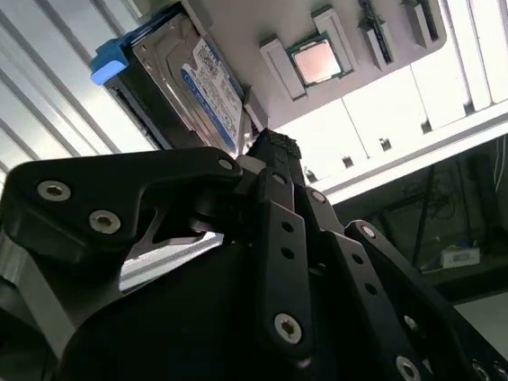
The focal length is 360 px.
How wide does the processor chip @ [318, 66] measure?
(a) 32 mm (b) 17 mm (c) 9 mm
Answer: a
Quick one: depth of the processor chip @ [318, 66]?
(a) 150 mm (b) 210 mm (c) 294 mm
Answer: c
